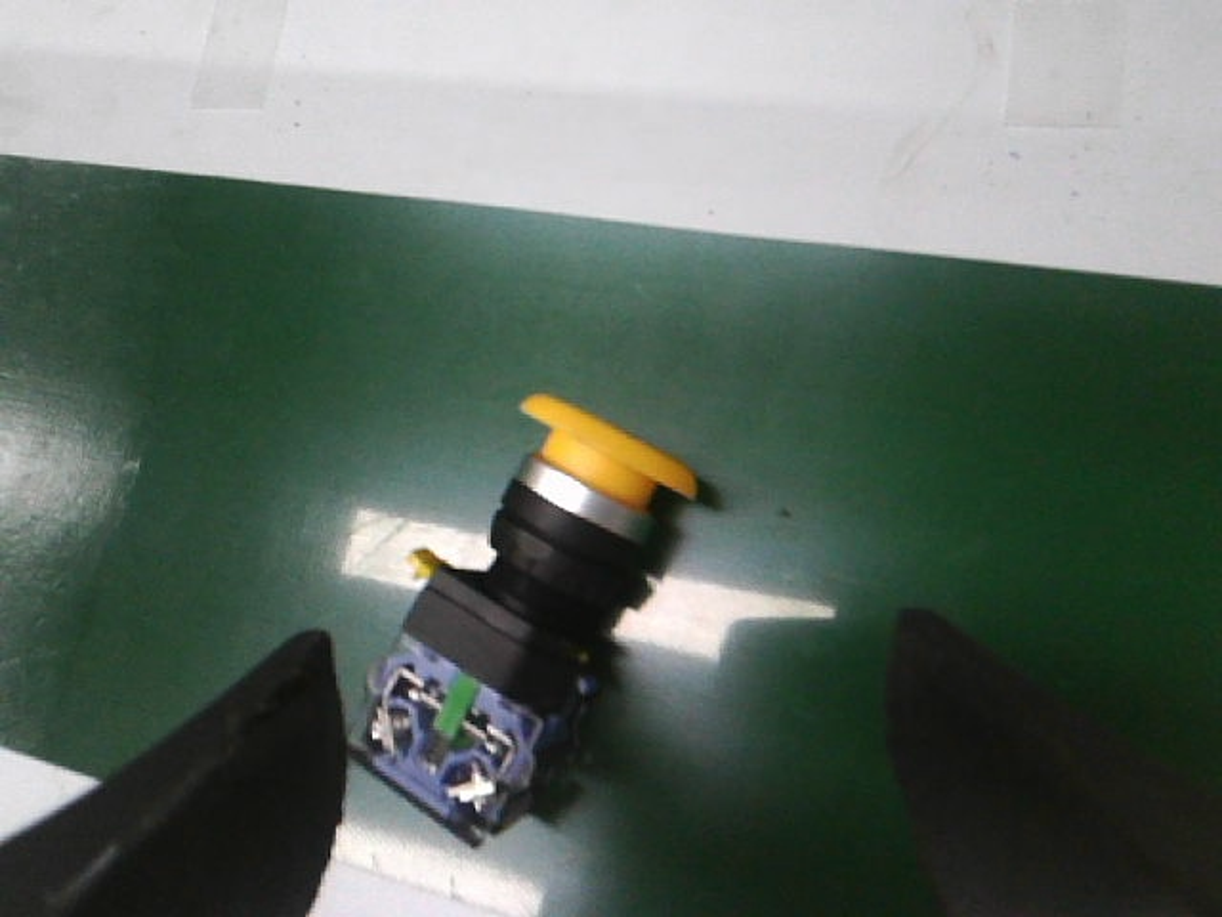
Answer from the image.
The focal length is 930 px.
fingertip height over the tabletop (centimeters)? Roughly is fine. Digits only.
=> 7
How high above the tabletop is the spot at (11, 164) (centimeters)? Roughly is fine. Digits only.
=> 0
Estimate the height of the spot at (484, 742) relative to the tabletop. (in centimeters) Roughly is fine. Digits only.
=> 3
